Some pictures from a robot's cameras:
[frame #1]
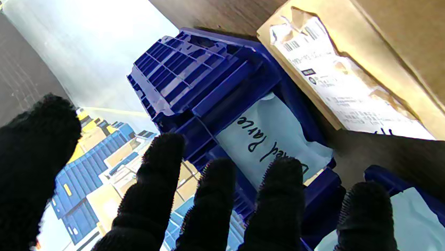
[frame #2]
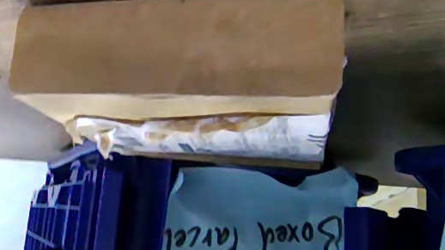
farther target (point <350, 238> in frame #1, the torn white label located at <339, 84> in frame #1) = The torn white label located at <339, 84> in frame #1.
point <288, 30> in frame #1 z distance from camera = 7.4 inches.
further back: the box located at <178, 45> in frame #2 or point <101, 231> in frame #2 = Point <101, 231> in frame #2.
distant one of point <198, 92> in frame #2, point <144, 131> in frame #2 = Point <144, 131> in frame #2.
